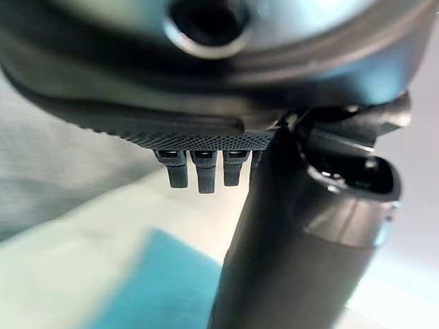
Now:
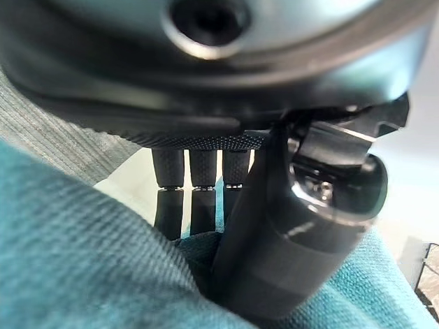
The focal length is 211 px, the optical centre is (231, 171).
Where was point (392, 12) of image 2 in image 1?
on the gripper
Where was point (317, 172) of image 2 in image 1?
moved
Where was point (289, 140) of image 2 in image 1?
moved
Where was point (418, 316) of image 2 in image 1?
out of view
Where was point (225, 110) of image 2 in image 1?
on the gripper
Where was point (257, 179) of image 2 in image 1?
on the gripper
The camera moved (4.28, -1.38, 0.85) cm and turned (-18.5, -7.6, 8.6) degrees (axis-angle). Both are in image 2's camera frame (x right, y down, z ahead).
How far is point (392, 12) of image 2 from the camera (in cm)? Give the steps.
Match in image 1: it moves with the camera, so can't triangulate
Depth ≈ 4.0 cm
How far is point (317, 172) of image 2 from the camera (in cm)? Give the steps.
Match in image 1: it moved, so can't triangulate
Depth ≈ 6.2 cm
